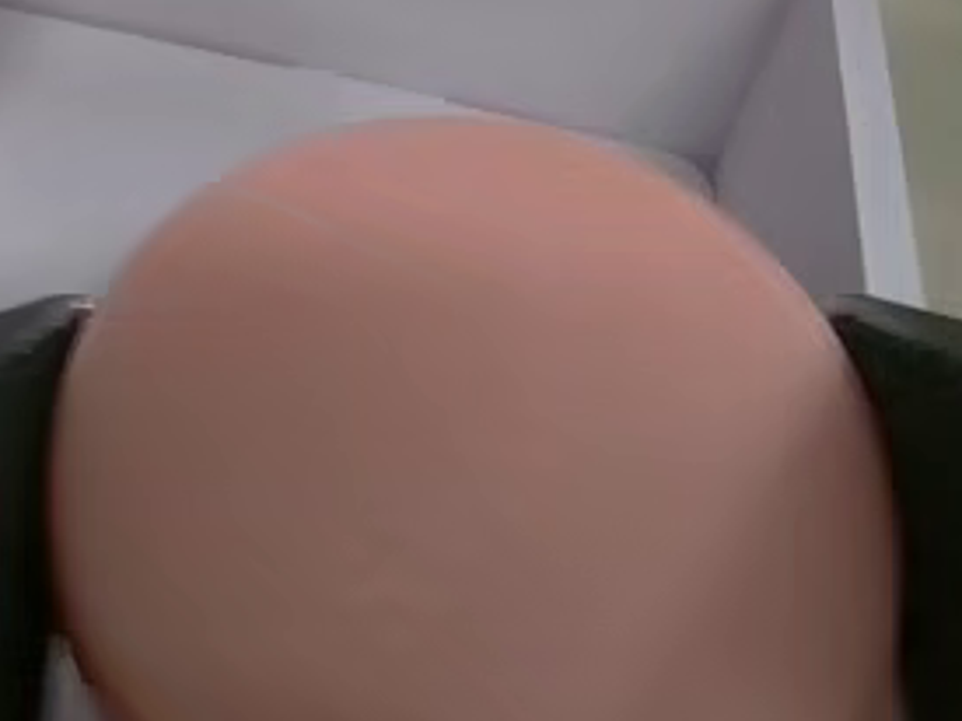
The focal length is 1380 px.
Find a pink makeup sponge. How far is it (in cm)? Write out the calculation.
Location: (477, 509)
Opposite edges: (54, 532), (893, 532)
Size in pixels = 893 - 54 = 839 px
Physical size ~ 4.9 cm
Distance = focal length * physical size / size in pixels = 1380 * 4.9 / 839 = 8.1 cm
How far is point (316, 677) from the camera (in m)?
0.07
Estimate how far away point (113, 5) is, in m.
0.19
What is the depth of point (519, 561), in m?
0.08
